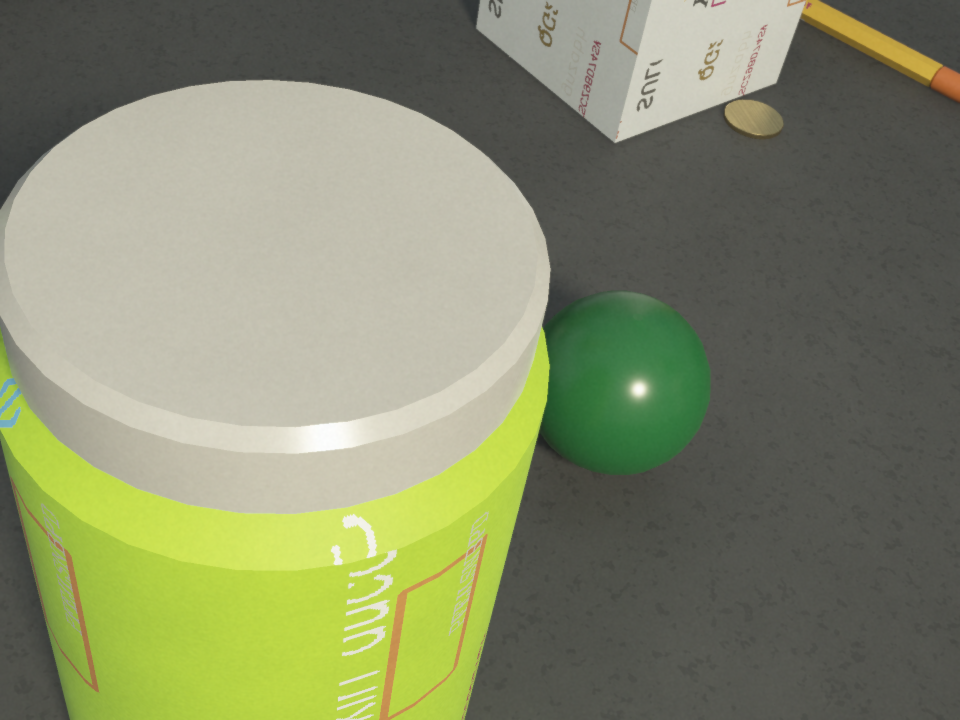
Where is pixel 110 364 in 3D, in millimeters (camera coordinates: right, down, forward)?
(-41, 0, 130)

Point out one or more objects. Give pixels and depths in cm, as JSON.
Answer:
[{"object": "jar", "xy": [269, 402], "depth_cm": 13.0}]

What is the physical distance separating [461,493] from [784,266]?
0.224 meters

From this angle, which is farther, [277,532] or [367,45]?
[367,45]

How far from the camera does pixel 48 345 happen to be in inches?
5.17

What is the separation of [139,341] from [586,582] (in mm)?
152

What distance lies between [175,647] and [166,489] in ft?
0.097

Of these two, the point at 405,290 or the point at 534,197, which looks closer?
the point at 405,290

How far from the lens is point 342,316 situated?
5.52 inches

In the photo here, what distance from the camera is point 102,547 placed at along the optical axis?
142 millimetres

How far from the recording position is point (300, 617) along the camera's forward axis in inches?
5.77

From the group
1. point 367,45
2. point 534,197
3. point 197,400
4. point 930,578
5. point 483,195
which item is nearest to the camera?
point 197,400

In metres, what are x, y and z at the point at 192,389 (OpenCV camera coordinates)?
(-0.031, 0.003, 0.130)

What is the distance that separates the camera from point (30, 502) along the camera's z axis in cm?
14.9

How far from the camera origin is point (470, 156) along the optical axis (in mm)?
165

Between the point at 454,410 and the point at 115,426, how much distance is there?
0.122ft

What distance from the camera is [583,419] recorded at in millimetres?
258

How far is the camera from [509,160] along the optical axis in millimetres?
366
